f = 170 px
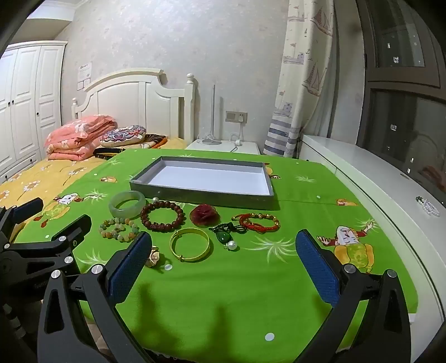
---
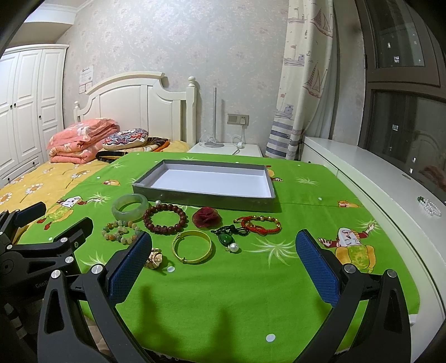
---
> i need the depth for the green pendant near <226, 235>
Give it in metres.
around 0.256 m
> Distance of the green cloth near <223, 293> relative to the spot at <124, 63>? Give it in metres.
around 1.908 m
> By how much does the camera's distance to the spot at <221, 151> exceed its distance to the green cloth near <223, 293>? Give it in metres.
around 1.004 m
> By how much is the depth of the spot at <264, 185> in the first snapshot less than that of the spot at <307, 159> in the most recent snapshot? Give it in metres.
0.404 m
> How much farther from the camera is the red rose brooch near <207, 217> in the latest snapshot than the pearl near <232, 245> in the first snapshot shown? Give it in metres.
0.046 m
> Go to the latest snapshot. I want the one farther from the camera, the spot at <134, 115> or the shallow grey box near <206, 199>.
the spot at <134, 115>
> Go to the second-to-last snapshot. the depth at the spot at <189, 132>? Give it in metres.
around 1.383 m
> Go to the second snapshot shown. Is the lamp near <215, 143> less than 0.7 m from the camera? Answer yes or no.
no
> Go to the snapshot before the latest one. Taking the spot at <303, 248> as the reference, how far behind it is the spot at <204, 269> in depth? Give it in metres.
around 0.104 m
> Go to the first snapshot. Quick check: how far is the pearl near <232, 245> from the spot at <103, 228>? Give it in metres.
around 0.222 m
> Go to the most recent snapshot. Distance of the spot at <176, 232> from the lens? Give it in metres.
around 0.266 m
